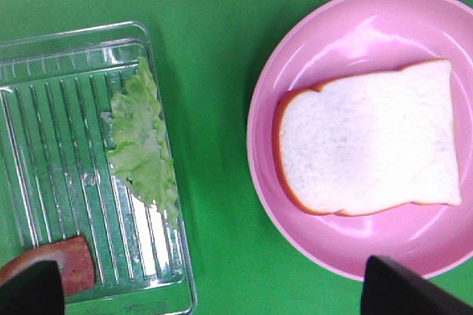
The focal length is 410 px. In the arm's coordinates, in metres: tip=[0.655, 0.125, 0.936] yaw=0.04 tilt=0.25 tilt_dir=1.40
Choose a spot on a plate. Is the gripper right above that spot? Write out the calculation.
Plate: at (356, 34)
Where the gripper would land: (193, 187)
Offset right in the image ≈ 0.119 m
Offset up in the image ≈ 0.116 m
Image right, in the arm's axes = (cos(yaw), sin(yaw)) = (cos(0.04), sin(0.04)) = (0.999, 0.040)
Image up, in the arm's axes = (-sin(yaw), cos(yaw)) = (-0.040, 0.999)
Move = offset right × image right + offset up × image up = 0.119 × (0.999, 0.040) + 0.116 × (-0.040, 0.999) = (0.114, 0.121) m
Target = tip + move = (0.655, 0.125) + (0.114, 0.121) = (0.769, 0.246) m
Distance to move = √(0.114² + 0.121²) = 0.166 m
Lined up (within 0.02 m)? 0.166 ≥ 0.02, so no
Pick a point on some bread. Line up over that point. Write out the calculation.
Bread: at (365, 142)
Where the gripper would land: (193, 187)
Offset right in the image ≈ 0.122 m
Offset up in the image ≈ 0.038 m
Image right, in the arm's axes = (cos(yaw), sin(yaw)) = (cos(0.04), sin(0.04)) = (0.999, 0.040)
Image up, in the arm's axes = (-sin(yaw), cos(yaw)) = (-0.040, 0.999)
Move = offset right × image right + offset up × image up = 0.122 × (0.999, 0.040) + 0.038 × (-0.040, 0.999) = (0.120, 0.043) m
Target = tip + move = (0.655, 0.125) + (0.120, 0.043) = (0.775, 0.168) m
Distance to move = √(0.120² + 0.043²) = 0.127 m
Lined up before moving (within 0.02 m)? 0.127 ≥ 0.02, so no
